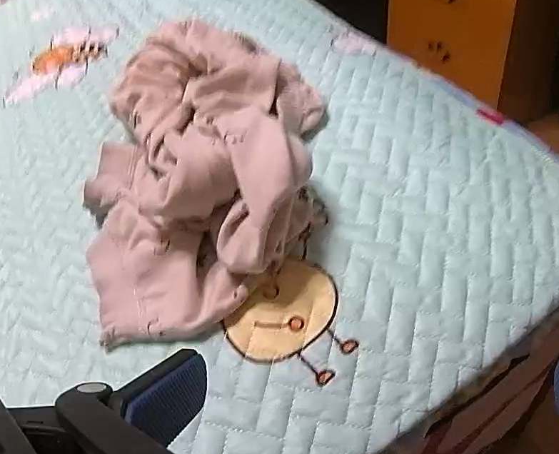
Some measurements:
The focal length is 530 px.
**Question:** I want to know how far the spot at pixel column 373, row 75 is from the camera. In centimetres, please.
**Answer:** 46.4 cm or so.

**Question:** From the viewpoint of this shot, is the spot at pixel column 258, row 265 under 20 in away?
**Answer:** yes

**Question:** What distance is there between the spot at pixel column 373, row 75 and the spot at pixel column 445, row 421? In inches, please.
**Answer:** Straight line: 12.2 in.

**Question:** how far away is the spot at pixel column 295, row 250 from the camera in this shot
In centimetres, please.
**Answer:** I'd estimate 32.9 cm.

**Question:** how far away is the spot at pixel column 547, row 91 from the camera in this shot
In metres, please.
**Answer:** 1.159 m from the camera.

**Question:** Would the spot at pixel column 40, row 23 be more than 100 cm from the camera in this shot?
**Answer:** no

